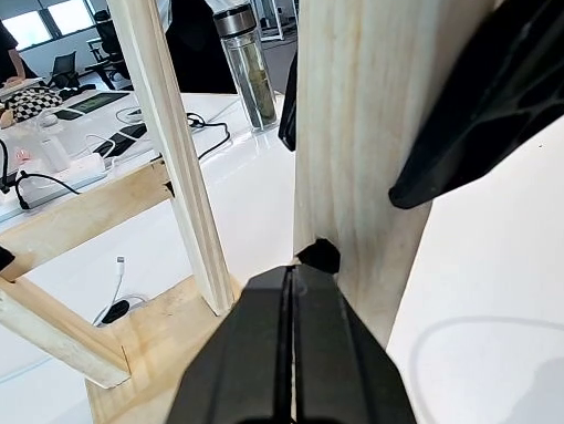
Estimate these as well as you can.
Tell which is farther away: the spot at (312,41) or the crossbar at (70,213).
It would be the crossbar at (70,213).
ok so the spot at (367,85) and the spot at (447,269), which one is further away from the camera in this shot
It would be the spot at (447,269).
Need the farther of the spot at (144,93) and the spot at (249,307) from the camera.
The spot at (144,93) is farther.
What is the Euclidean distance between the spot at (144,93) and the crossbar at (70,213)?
They're about 8.5 cm apart.
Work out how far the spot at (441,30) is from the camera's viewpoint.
Approximately 7.1 cm.
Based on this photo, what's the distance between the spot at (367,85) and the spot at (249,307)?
About 5.9 cm apart.
